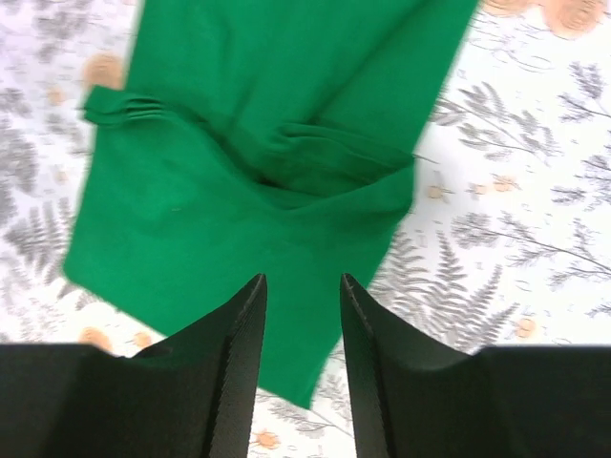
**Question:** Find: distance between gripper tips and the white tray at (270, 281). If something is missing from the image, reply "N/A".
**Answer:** N/A

